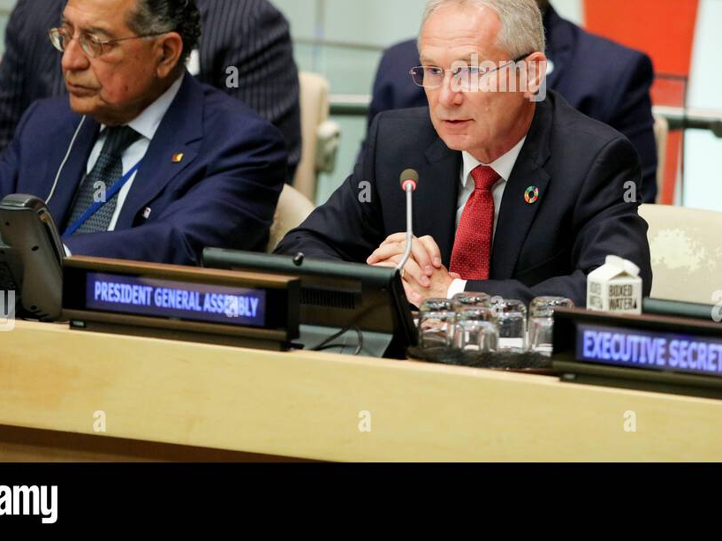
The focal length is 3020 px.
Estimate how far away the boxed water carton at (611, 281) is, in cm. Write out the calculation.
Edges: (614, 255), (614, 312)
True size parallel to the image plane ≈ 7.3 cm
Apparent size = 312 − 255 = 57 px
Distance = focal length × true size / apparent size = 3020 × 7.3 / 57 = 386.8 cm
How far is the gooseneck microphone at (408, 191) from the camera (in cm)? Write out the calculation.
Edges: (409, 168), (403, 269)
True size parallel to the image plane ≈ 14.9 cm
Apparent size = √((409 − 403)² + (269 − 168)²) = 101 px
Distance = focal length × true size / apparent size = 3020 × 14.9 / 101 = 445.5 cm
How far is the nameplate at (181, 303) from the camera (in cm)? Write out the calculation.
Edges: (62, 287), (299, 314)
True size parallel to the image plane ≈ 31.6 cm
Apparent size = √((299 − 62)² + (314 − 287)²) = 239 px
Distance = focal length × true size / apparent size = 3020 × 31.6 / 239 = 399.3 cm
